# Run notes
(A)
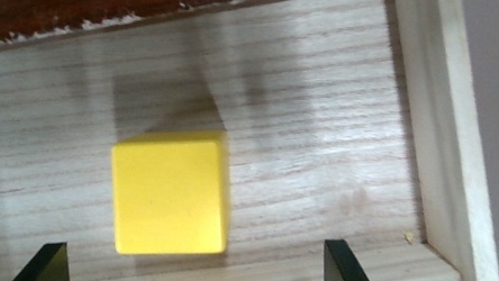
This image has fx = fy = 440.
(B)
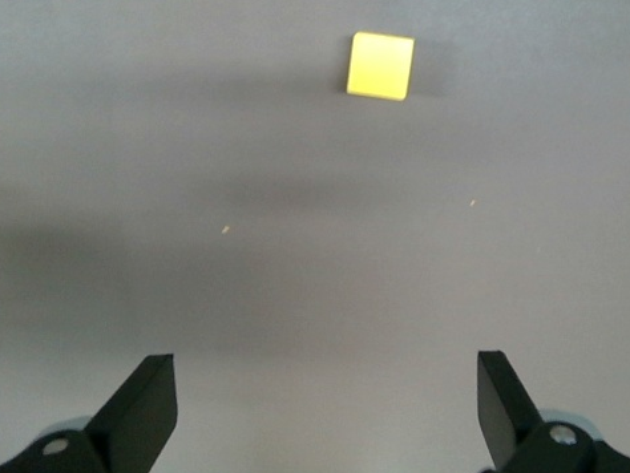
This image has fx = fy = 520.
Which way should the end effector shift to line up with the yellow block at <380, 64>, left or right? right
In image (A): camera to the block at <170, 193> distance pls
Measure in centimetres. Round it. about 19cm
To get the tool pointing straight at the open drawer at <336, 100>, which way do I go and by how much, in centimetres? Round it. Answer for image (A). 7cm to the right and 5cm up
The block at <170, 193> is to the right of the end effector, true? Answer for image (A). no
